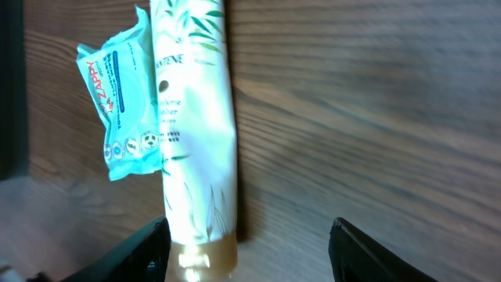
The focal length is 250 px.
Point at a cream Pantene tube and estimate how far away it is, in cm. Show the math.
Position in the image: (196, 105)
Edge pixels: (161, 141), (235, 136)
Size in the image = √((235 - 161)² + (141 - 136)²) = 74 px
Physical size ≈ 5.0 cm
Depth = focal length × physical size / size in the image = 250 × 5.0 / 74 = 16.9 cm
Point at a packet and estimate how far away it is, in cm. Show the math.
Position in the image: (115, 66)
Edge pixels: (113, 36), (125, 176)
Size in the image = √((125 - 113)² + (176 - 36)²) = 141 px
Physical size ≈ 11.7 cm
Depth = focal length × physical size / size in the image = 250 × 11.7 / 141 = 20.7 cm
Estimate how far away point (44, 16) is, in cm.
28.5
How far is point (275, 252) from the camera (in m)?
0.190
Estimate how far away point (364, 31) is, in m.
0.140
